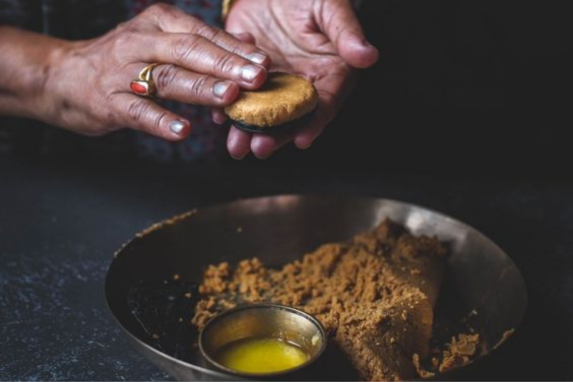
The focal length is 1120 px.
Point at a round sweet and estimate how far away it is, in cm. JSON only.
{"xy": [275, 101], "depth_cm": 68.9}
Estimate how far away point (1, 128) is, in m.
0.972
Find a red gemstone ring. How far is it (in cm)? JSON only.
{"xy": [144, 82], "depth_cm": 72.6}
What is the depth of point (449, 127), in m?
1.010
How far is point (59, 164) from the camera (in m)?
0.971
